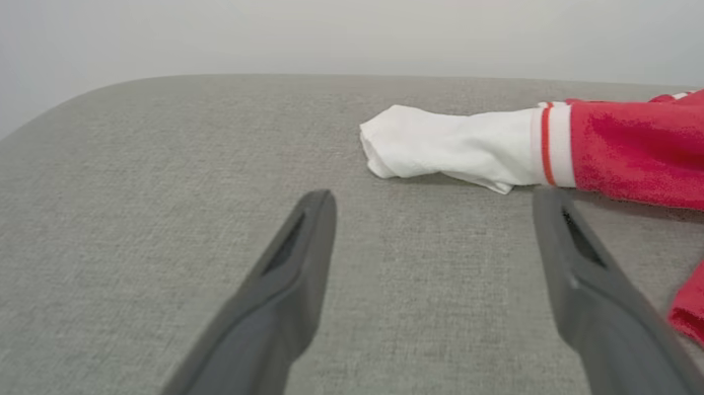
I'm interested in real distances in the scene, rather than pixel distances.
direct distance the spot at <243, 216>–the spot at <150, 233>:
2 inches
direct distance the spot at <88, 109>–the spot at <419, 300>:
13 inches
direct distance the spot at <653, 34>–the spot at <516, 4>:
6 inches
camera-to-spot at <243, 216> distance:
11 inches
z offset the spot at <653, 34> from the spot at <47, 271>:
7 inches
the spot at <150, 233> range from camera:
11 inches
